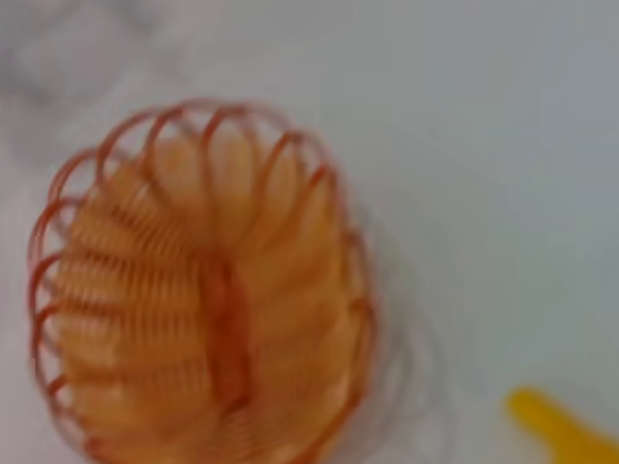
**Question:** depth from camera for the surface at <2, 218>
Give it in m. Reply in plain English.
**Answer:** From the look of it, the surface at <2, 218> is 0.438 metres from the camera.

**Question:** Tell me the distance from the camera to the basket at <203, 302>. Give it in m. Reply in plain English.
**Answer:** The camera is separated from the basket at <203, 302> by 0.378 metres.

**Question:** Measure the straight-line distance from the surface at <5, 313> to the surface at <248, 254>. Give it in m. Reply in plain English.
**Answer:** The estimated distance from the surface at <248, 254> to the surface at <5, 313> is 0.106 metres.

